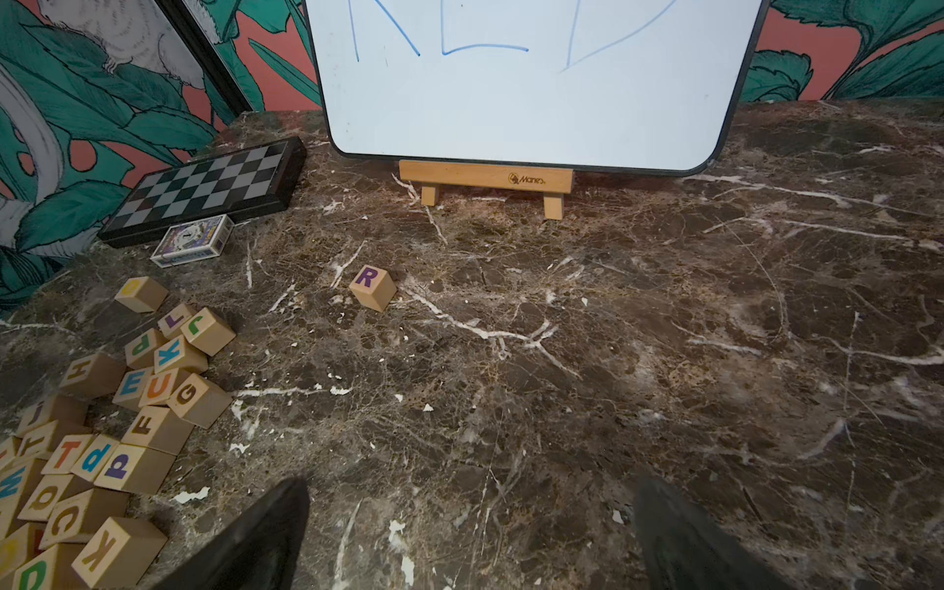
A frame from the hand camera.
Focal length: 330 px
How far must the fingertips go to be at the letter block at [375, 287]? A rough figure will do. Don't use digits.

two hundred fifty-three millimetres

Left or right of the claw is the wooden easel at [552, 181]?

right

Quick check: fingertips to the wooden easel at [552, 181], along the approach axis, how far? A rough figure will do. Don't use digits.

two hundred seventy-nine millimetres

